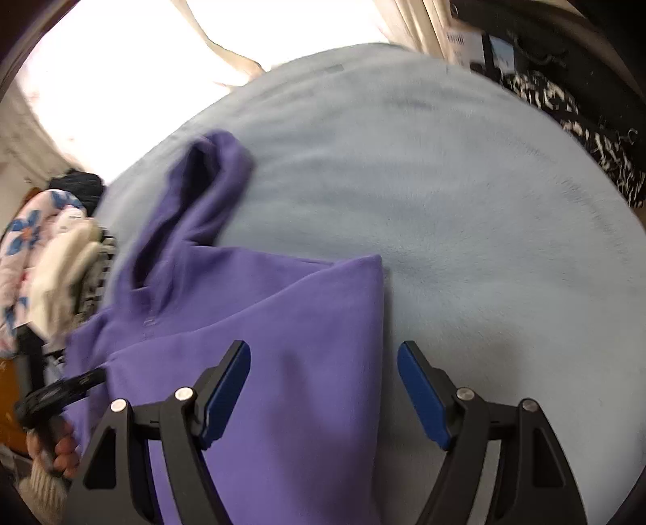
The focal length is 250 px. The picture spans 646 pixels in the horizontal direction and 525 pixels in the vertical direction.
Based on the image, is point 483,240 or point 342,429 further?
point 483,240

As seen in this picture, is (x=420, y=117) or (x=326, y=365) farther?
(x=420, y=117)

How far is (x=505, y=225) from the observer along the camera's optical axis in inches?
5.98

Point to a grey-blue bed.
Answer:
[464,201]

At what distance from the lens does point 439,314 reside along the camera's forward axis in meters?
0.146

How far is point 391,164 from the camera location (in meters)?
0.223

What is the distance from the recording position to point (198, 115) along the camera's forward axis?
2.202 feet

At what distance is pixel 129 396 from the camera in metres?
0.188

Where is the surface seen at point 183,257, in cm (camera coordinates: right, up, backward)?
(-15.2, 2.2, -23.5)

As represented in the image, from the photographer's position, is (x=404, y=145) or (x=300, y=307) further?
(x=404, y=145)

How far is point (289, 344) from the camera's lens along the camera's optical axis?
0.157 metres

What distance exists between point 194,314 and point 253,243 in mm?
93

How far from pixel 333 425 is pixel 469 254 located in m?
0.145

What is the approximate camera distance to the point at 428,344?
5.50 inches

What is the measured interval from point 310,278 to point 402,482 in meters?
0.149

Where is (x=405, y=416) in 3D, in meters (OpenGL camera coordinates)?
(0.048, -0.082, -0.123)

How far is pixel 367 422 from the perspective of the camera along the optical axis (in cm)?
11.7

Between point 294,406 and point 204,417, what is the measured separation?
0.271ft
